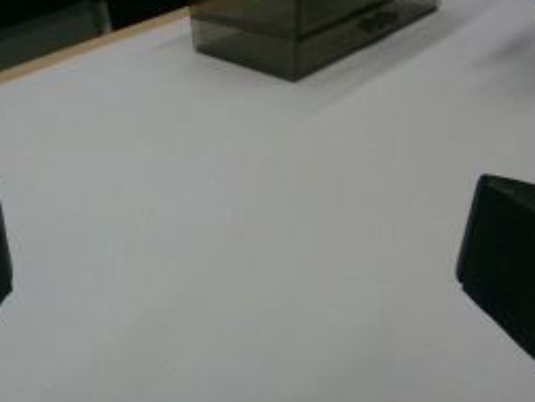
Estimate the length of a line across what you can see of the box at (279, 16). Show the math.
Physical span: about 23.5 cm
Endpoints: (191, 16), (419, 16)
Span in the image = 419 - 191 = 228 px
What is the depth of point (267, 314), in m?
0.199
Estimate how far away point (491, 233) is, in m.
0.083
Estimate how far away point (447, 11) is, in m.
0.491
